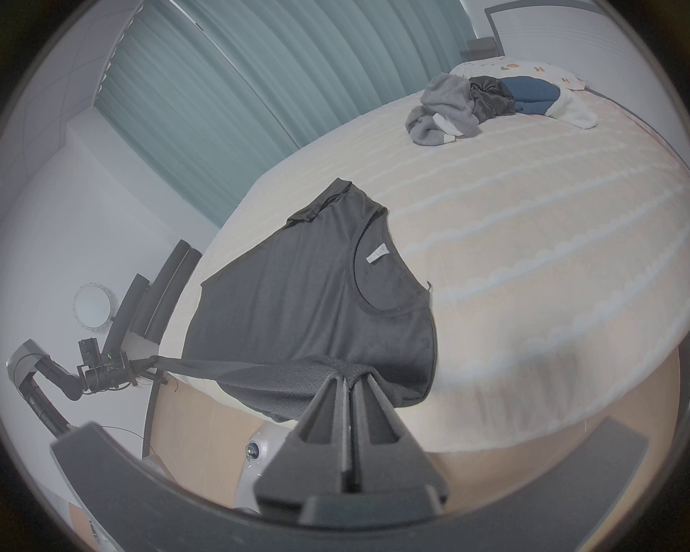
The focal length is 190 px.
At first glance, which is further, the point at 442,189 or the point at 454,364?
the point at 442,189

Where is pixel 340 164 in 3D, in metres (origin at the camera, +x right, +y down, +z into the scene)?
(-0.010, -0.347, 0.527)

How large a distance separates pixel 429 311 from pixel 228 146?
7.004ft

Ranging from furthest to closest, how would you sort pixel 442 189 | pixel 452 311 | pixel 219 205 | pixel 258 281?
pixel 219 205 > pixel 258 281 > pixel 442 189 > pixel 452 311

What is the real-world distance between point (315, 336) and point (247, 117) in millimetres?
1892

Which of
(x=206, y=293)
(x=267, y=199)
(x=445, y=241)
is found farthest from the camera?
(x=267, y=199)

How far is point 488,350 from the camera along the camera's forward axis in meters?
0.131

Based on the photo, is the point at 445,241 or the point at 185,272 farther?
the point at 185,272

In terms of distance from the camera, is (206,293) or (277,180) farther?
(277,180)

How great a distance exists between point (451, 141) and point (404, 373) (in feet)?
1.474

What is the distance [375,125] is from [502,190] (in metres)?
0.687

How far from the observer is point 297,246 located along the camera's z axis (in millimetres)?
366

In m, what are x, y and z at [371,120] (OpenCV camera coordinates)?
(0.134, -0.776, 0.755)

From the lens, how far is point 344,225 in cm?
32.1

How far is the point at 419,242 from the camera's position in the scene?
0.753ft

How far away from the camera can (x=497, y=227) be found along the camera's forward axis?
18.1 cm

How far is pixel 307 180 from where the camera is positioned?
1.947 feet

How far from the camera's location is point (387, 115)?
67.8cm

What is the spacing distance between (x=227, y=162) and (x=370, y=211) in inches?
80.30

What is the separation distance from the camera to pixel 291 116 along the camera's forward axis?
1185 millimetres

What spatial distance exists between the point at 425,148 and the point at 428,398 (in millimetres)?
455

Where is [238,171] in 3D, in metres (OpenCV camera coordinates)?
(-1.104, -1.084, 1.621)

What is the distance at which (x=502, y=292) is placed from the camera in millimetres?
148
